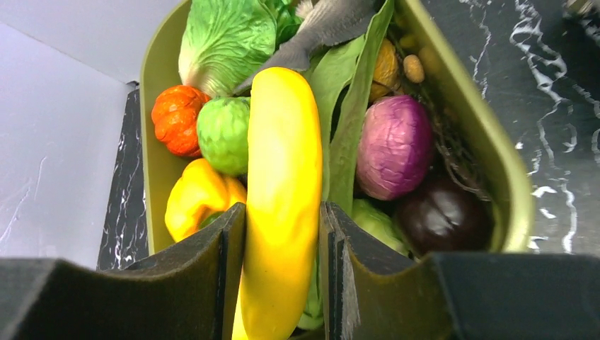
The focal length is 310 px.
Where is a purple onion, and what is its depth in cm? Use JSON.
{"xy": [396, 138], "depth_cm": 19.8}
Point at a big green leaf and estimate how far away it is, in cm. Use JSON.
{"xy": [347, 137], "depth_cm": 21.2}
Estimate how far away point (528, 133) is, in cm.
29.7
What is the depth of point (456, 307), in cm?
3.4
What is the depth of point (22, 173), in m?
0.527
